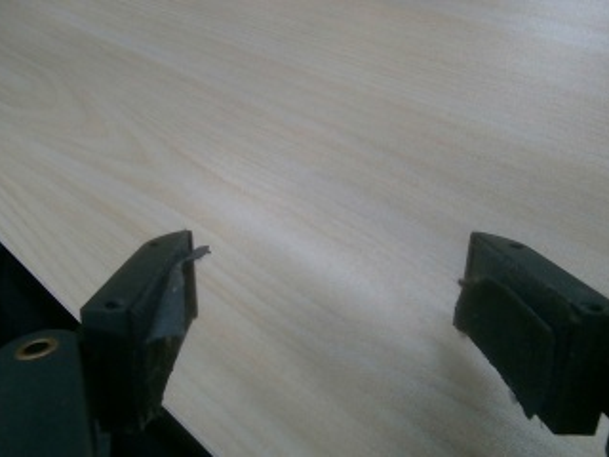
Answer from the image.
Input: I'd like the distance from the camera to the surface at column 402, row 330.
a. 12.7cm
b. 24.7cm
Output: a
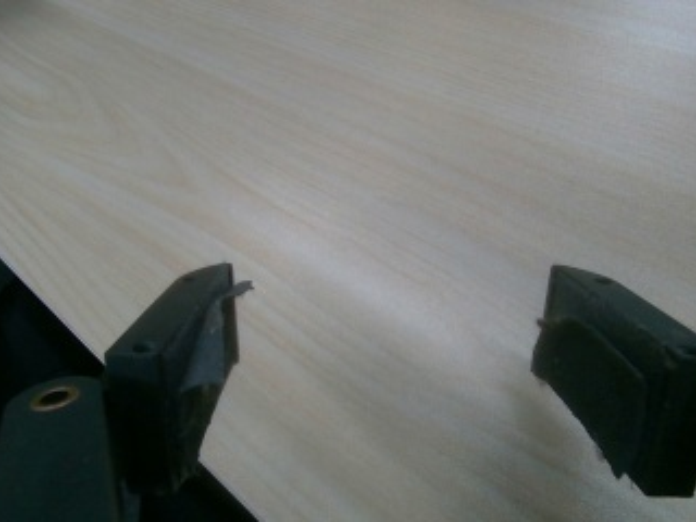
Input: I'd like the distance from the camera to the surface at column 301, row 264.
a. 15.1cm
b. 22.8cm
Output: a
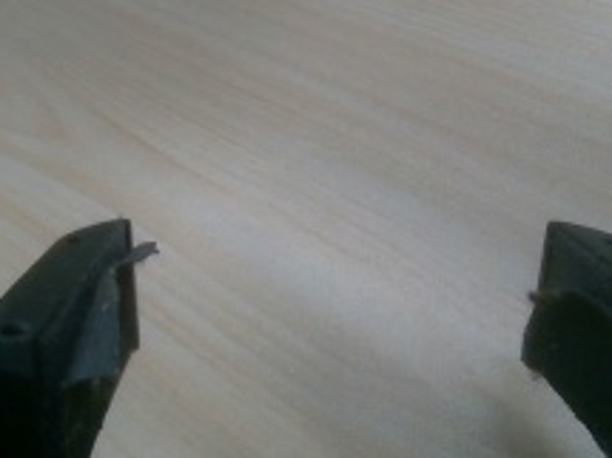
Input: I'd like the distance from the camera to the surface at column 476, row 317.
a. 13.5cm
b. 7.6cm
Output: a
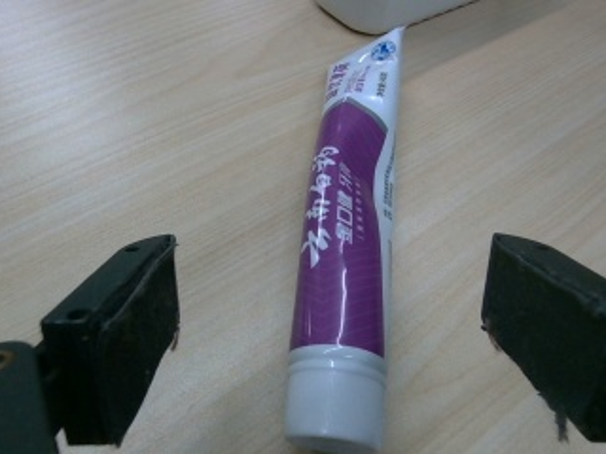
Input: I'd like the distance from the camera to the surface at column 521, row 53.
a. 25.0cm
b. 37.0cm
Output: a
